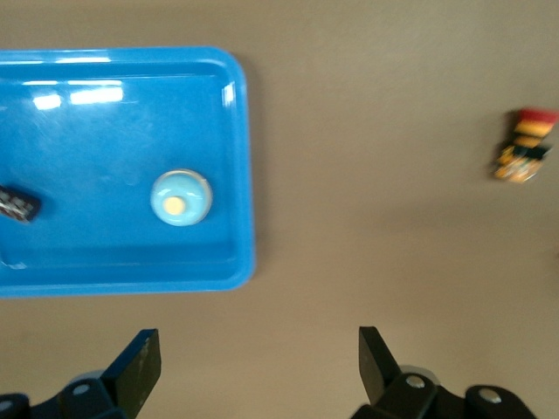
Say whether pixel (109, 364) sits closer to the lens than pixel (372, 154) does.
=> No
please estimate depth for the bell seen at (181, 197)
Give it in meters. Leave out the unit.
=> 0.351
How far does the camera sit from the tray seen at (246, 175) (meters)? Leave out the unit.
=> 0.359
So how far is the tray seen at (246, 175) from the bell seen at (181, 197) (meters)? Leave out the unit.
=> 0.072
